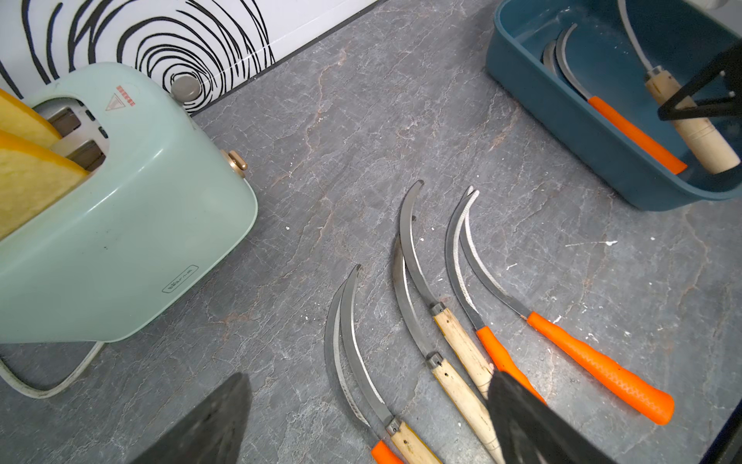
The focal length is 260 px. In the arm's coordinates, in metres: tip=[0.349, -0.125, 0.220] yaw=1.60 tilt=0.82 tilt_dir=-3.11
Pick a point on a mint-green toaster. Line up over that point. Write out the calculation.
Mint-green toaster: pixel (99, 263)
Spot straight below the gripper: (370, 349)
Gap right in the image ~ -0.211 m
Gap up in the image ~ 0.064 m
Image right, in the arm's axes = (cos(yaw), sin(yaw)) = (cos(1.60), sin(1.60)) = (-0.029, 1.000)
Image up, in the arm's axes = (-sin(yaw), cos(yaw)) = (-1.000, -0.029)
Move = gap right * image right + gap up * image up = -0.211 * (-0.029, 1.000) + 0.064 * (-1.000, -0.029) = (-0.058, -0.213) m
Target = tip + move = (0.349, -0.125) + (-0.058, -0.213) = (0.291, -0.338) m
Distance to move = sqrt((-0.058)**2 + (-0.213)**2) = 0.221 m
Already lined up (within 0.02 m)? 0.221 >= 0.02, so no
